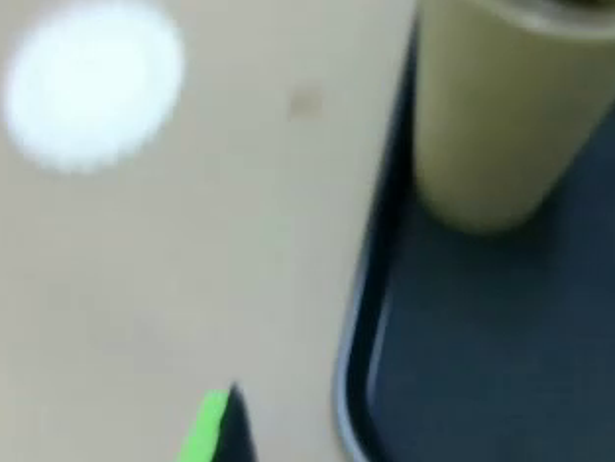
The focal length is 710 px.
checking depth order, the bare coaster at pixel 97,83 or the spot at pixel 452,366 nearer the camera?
The spot at pixel 452,366
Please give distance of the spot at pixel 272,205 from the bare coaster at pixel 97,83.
11.8 cm
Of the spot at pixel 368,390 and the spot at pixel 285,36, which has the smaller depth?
The spot at pixel 368,390
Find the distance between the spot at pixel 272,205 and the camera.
33.3 cm
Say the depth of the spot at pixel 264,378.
30.4 cm
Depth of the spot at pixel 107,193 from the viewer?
34.0 cm
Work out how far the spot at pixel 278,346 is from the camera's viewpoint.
30.8 cm
